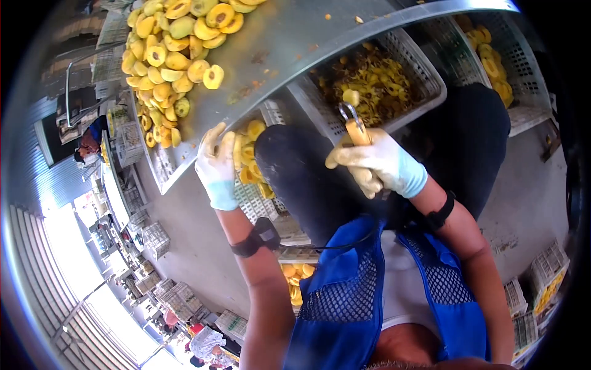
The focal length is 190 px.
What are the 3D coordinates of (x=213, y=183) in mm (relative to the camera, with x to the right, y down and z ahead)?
(-139, -14, 307)

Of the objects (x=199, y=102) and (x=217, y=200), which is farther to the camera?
(x=199, y=102)

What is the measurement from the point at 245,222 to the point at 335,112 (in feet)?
1.751

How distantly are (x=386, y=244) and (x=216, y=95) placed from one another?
0.542 m

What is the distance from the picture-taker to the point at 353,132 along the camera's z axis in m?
0.232

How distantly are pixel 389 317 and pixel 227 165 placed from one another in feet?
1.064

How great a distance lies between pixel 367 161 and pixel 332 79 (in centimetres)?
56.8

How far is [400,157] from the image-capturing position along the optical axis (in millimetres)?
220

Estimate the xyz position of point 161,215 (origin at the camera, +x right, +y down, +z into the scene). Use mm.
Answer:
(-1687, 302, 1973)

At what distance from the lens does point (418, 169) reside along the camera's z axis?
22.3 cm

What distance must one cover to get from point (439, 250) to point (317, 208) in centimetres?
25.5

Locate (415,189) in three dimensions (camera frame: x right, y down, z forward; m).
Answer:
(0.177, -0.003, 0.232)

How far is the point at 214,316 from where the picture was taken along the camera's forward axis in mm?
2495

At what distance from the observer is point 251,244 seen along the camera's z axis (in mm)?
350

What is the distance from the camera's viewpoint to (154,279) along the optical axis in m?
3.887

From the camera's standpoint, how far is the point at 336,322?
19.2 centimetres

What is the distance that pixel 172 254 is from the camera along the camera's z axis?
2.261m

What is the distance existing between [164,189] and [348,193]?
0.694 meters

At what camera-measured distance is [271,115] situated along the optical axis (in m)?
0.561

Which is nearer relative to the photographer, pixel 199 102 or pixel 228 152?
pixel 228 152
